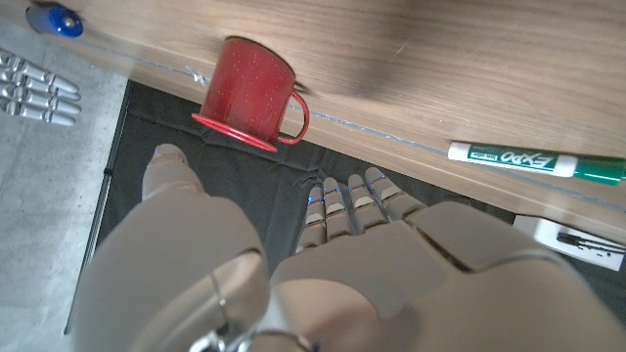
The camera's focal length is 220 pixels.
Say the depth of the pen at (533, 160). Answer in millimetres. Roughly 193 millimetres from the viewpoint.
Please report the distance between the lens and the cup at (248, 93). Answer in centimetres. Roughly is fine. 20 centimetres from the camera.
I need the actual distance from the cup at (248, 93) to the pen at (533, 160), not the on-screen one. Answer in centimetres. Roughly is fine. About 26 centimetres, straight-line.
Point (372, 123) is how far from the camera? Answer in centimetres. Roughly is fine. Depth: 29 centimetres.
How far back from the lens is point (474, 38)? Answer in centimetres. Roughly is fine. Roughly 11 centimetres.
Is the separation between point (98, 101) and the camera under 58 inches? yes
